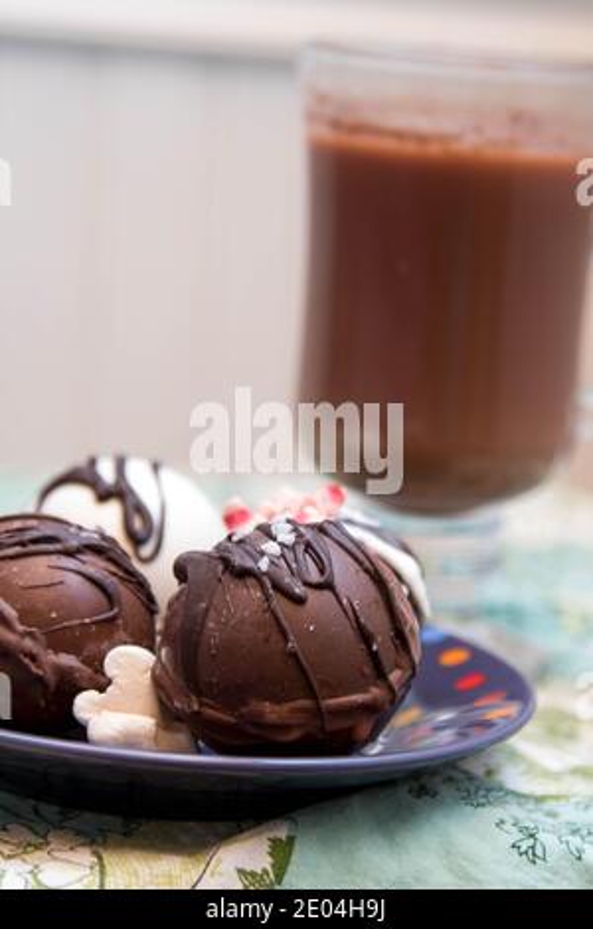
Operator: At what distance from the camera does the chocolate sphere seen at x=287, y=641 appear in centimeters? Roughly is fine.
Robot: 45 cm
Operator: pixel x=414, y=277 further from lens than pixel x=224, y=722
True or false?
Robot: true
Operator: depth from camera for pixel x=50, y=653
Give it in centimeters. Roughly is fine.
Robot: 46 cm
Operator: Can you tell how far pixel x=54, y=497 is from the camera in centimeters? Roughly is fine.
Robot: 53 cm
